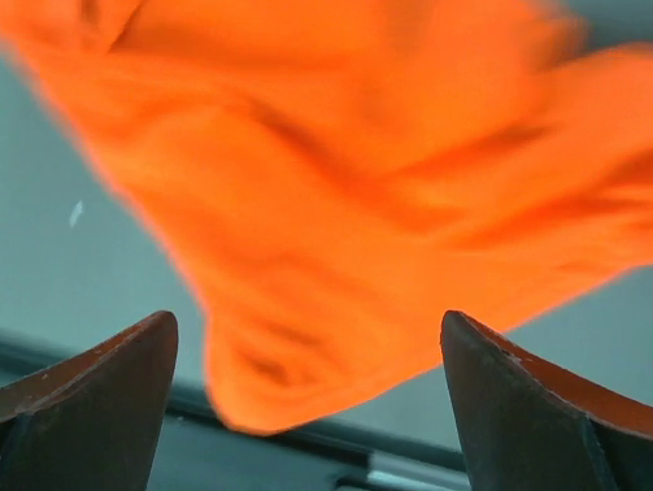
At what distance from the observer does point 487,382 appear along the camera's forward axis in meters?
0.11

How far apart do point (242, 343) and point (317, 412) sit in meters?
0.07

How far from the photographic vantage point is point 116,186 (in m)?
0.31

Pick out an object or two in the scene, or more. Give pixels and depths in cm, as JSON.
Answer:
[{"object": "shirt", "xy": [358, 153], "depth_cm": 27.0}]

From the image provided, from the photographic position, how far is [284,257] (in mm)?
307

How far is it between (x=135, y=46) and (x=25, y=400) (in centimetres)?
23.1

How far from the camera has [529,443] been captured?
89 mm

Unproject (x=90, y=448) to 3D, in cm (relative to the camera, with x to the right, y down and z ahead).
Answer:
(-4.2, 3.6, 9.0)

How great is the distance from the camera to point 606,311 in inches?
11.54

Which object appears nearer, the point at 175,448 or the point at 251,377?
the point at 251,377

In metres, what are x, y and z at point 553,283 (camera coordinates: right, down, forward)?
(0.128, 0.022, 0.286)

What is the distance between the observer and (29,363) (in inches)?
15.51

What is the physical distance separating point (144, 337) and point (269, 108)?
175 mm

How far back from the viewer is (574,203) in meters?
0.26

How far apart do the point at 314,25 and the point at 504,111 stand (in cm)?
10.1

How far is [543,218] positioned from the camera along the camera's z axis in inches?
10.50

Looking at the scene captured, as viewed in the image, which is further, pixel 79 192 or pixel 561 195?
pixel 79 192

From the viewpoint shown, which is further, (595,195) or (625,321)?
(625,321)
